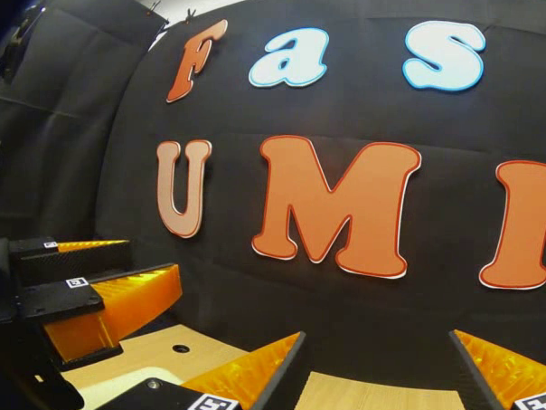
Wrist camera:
<question>Find the depth of the point at 489,152. Report lengths in metres.</question>
<answer>0.415</answer>
<question>Tell me how far into the scene the point at 407,236 sits, measured from the camera. Report lengths in metres.</question>
<answer>0.491</answer>
<question>Taking the point at 510,240 as the closer one, how much farther is the point at 269,111 in metres?</question>
<answer>0.241</answer>
<question>What is the true 3D distance from the point at 269,111 to the point at 510,240 in metres?</question>
<answer>0.572</answer>
<question>The point at 414,163 is how far from the camera in metres?</question>
<answer>0.481</answer>
<question>How far is the point at 371,194 from where the picture was taken in metres?</question>
<answer>0.520</answer>
<question>The point at 306,327 is how far from the camera in metres?</question>
<answer>0.605</answer>
